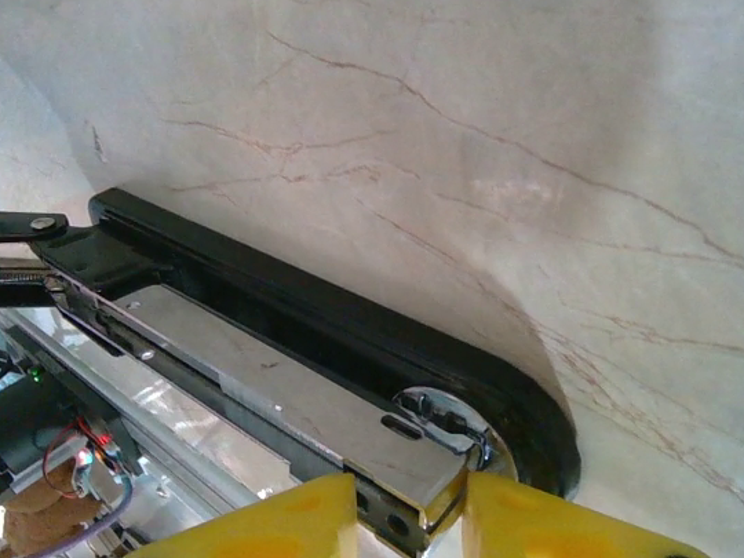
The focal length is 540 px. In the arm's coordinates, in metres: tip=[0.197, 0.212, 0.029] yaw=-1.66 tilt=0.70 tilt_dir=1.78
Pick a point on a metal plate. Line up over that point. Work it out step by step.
Metal plate: at (267, 394)
Spot straight below the gripper: (405, 502)
Error right in the picture ≈ -0.031 m
Error up in the picture ≈ 0.008 m
Picture right, in the arm's axes = (cos(yaw), sin(yaw)) = (cos(-1.66), sin(-1.66)) = (-0.089, -0.996)
Picture up, in the arm's axes = (-sin(yaw), cos(yaw)) = (0.996, -0.089)
Move = error right × picture right + error up × picture up = -0.031 × (-0.089, -0.996) + 0.008 × (0.996, -0.089) = (0.011, 0.030) m
Goal = tip + move = (0.197, 0.212) + (0.011, 0.030) = (0.208, 0.242) m
Distance to move = √(0.011² + 0.030²) = 0.032 m
Lined up before moving (within 0.02 m)? 0.032 ≥ 0.02, so no
